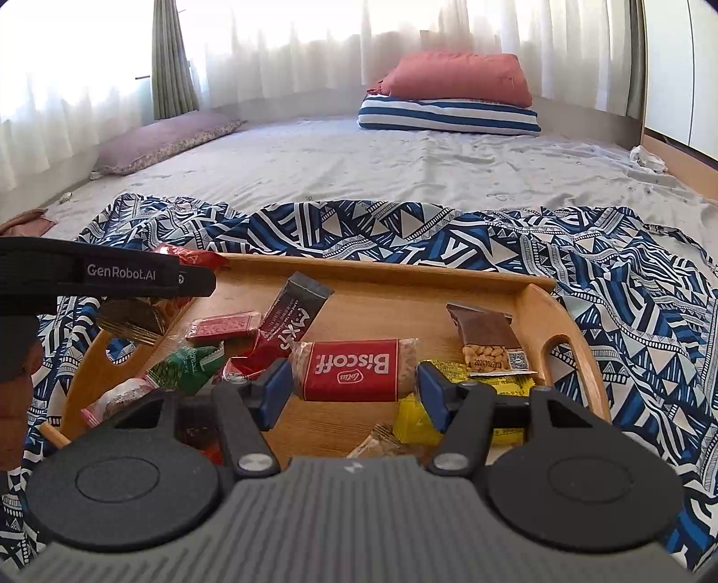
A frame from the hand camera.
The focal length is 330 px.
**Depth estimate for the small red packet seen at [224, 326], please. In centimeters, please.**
24.4 centimeters

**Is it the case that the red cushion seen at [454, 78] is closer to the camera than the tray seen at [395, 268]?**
No

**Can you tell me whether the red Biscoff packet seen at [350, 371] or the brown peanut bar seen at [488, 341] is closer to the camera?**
The red Biscoff packet

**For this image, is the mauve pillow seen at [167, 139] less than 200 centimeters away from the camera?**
Yes

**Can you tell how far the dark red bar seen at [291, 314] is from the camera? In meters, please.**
0.228 meters

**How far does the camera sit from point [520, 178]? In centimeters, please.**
56.6 centimeters

